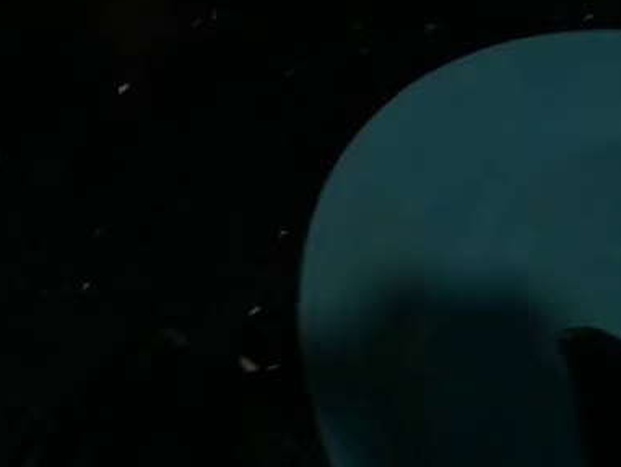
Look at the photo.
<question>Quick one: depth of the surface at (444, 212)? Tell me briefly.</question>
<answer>0.184 m, roughly.</answer>
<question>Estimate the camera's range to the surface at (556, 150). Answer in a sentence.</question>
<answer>The depth is 0.205 m.</answer>
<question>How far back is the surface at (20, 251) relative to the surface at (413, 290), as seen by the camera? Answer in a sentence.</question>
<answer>Depth difference is 0.026 m.</answer>
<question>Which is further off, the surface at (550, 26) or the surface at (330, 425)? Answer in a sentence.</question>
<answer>I'd go with the surface at (550, 26).</answer>
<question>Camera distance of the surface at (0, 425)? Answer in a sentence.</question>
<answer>That's 0.156 m.</answer>
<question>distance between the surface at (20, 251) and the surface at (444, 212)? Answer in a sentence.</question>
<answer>It's about 0.122 m.</answer>
